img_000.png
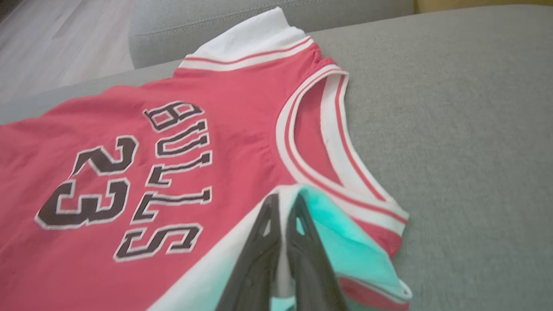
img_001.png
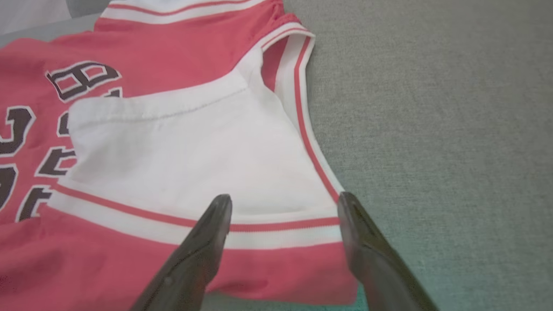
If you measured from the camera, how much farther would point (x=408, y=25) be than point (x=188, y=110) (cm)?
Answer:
approx. 3.7 centimetres
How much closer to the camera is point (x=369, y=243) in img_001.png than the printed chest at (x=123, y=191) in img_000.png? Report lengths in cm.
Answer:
15.0 centimetres
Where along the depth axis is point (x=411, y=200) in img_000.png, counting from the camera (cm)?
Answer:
approx. 18.4 centimetres
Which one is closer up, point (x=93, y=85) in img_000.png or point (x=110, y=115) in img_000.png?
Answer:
point (x=110, y=115) in img_000.png
